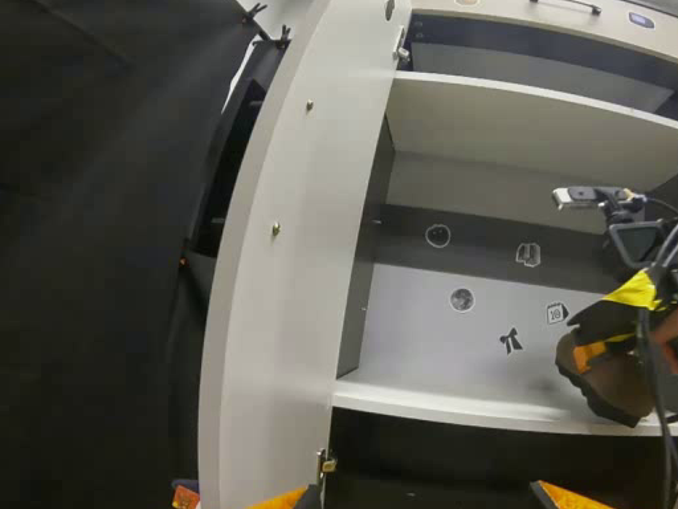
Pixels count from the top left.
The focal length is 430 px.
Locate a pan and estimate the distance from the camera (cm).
Pan not visible.
